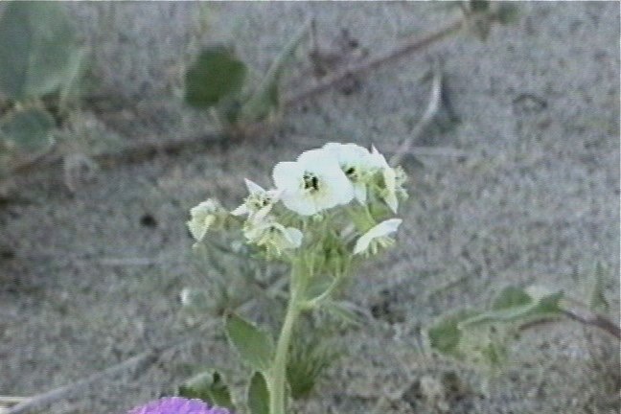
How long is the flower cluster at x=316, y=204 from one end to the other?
4.5 centimetres
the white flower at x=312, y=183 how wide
1.6 centimetres
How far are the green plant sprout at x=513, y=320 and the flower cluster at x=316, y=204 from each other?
9.6 centimetres
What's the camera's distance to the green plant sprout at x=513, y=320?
51.8 centimetres
